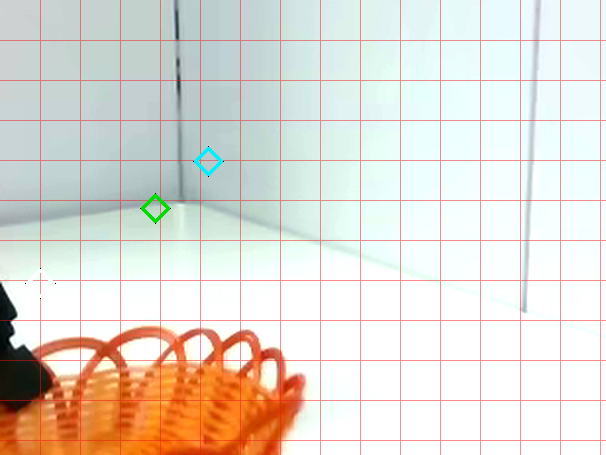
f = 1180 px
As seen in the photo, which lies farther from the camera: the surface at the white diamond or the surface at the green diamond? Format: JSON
{"answer": "surface at the green diamond"}

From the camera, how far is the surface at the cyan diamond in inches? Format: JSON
{"answer_in": 40.5}

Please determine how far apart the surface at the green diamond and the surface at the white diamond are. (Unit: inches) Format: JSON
{"answer_in": 10.1}

